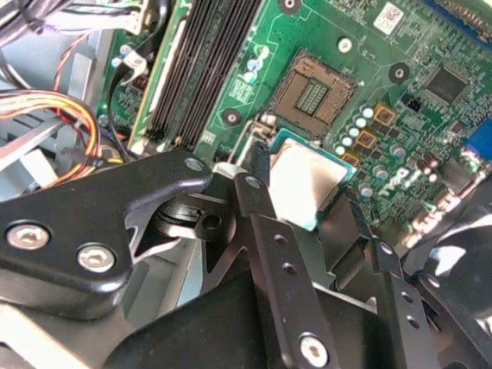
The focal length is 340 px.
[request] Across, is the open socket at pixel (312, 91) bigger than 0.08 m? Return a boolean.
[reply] False
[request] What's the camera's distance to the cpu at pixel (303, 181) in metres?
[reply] 0.149 m.
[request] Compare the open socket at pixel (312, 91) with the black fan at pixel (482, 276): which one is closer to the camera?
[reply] The black fan.
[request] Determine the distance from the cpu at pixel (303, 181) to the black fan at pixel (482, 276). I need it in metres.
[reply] 0.097 m.
